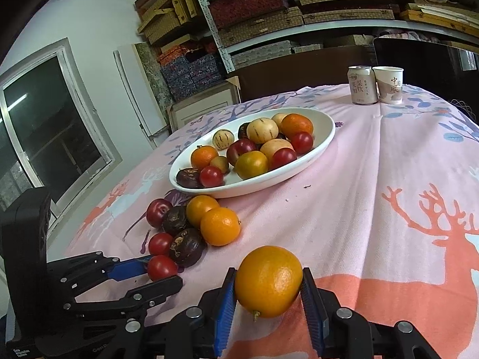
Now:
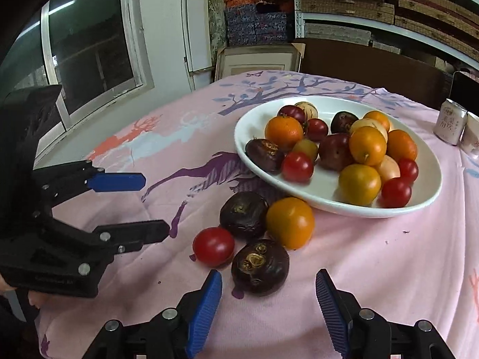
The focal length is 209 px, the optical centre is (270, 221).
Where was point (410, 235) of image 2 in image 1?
[312, 187]
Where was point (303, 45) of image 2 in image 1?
[236, 77]
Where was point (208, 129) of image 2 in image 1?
[161, 178]
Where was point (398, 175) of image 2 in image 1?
[285, 147]
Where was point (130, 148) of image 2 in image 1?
[110, 211]
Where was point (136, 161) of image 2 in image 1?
[116, 218]
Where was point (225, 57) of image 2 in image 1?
[175, 113]
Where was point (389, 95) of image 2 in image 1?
[310, 90]
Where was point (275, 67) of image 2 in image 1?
[219, 107]
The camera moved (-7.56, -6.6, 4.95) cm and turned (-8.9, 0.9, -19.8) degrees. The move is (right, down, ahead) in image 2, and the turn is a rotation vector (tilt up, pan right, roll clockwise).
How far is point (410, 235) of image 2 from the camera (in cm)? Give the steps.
Same point in image 1: (312, 187)
Lens distortion: too large to triangulate
Depth by eye: about 16.4 cm
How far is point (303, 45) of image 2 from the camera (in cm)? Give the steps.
Same point in image 1: (236, 77)
Lens distortion: too large to triangulate
Depth by eye: about 88.3 cm
